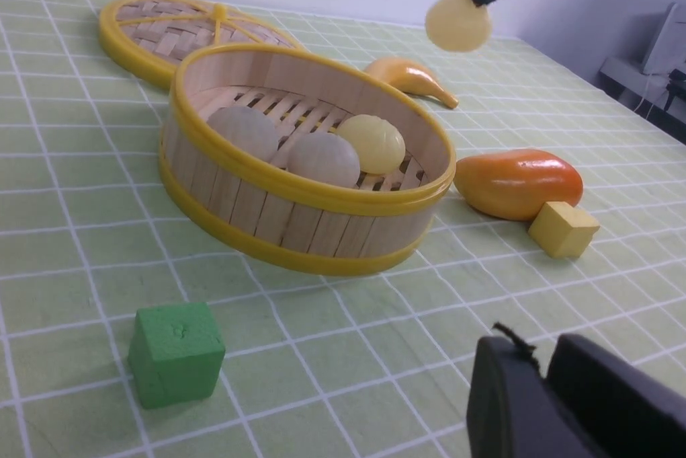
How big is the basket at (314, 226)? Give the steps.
Real span ~ 19.0 cm
Edge pixels: (168, 114), (433, 209)
Span in pixels = sqrt((433 - 168)**2 + (209 - 114)**2) = 282 px
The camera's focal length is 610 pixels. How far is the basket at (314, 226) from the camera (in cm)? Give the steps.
Depth = focal length * real span / span in pixels = 610 * 19.0 / 282 = 41.1 cm
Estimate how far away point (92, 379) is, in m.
0.290
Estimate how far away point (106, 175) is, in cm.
41.8
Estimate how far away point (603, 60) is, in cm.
132.2
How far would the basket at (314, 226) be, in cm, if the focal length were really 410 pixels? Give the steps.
Depth = focal length * real span / span in pixels = 410 * 19.0 / 282 = 27.6 cm
